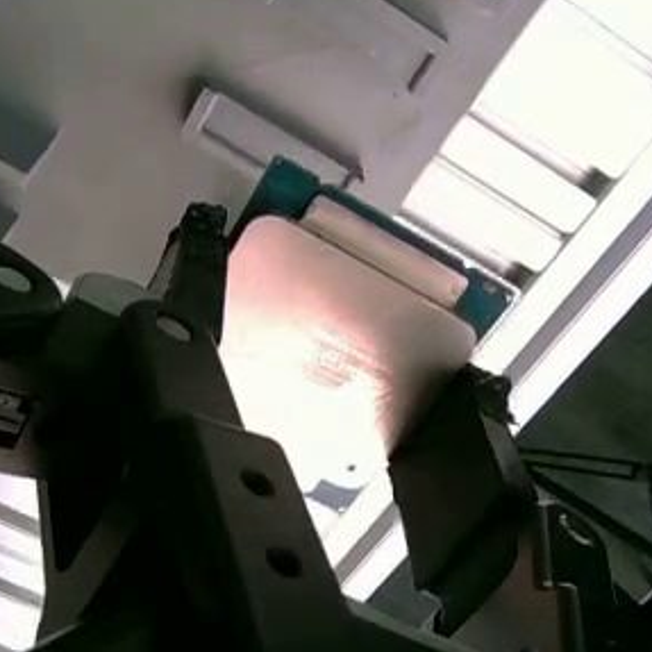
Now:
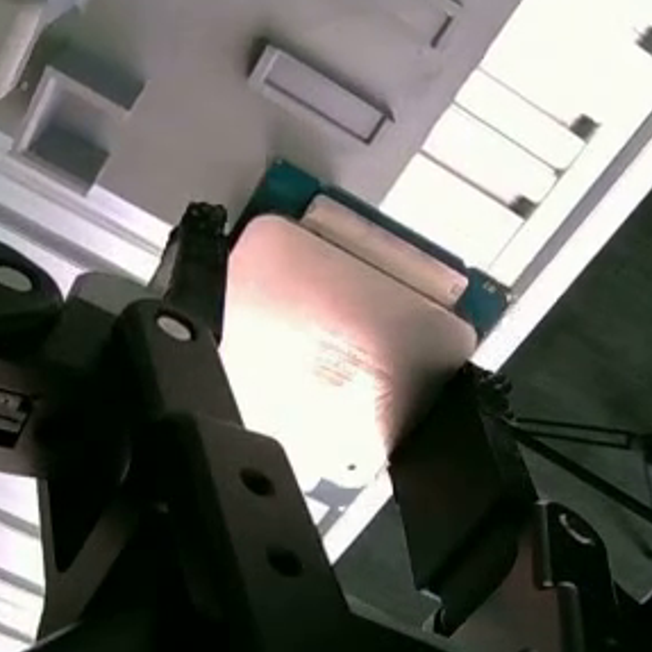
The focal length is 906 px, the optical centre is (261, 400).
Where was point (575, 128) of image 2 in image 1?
[586, 185]
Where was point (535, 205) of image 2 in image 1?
[536, 275]
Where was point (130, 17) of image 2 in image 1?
[35, 52]
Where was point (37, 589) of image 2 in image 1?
out of view
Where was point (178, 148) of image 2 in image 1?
[101, 209]
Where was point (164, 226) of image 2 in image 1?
hidden
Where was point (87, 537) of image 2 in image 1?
on the gripper
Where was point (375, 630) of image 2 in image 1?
on the gripper
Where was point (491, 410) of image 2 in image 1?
on the gripper
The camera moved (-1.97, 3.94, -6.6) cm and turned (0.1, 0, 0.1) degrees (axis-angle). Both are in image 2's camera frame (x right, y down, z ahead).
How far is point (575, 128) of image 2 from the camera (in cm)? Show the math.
In image 1: (586, 185)
Lens distortion: small
With the camera's turn undone = (586, 185) rotated by (-0.1, 0, -0.1) degrees = (585, 186)
Disparity in y = 186 - 128 = 58 px
Pixels from centre = 186 - 400 = -214 px
Depth = (focal length * move down - pixels from centre * move ahead) / disparity = (906 * 3.94 - (-214) * (-6.6)) / 58 = (3569.64 - 1412.4) / 58 = 2157.24 / 58 = 37.2 cm
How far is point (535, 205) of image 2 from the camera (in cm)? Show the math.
In image 1: (536, 275)
Lens distortion: small
With the camera's turn undone = (536, 275) rotated by (-0.1, 0, -0.1) degrees = (536, 276)
Disparity in y = 276 - 205 = 71 px
Pixels from centre = 276 - 400 = -124 px
Depth = (focal length * move down - pixels from centre * move ahead) / disparity = (906 * 3.94 - (-124) * (-6.6)) / 71 = (3569.64 - 818.4) / 71 = 2751.24 / 71 = 38.7 cm
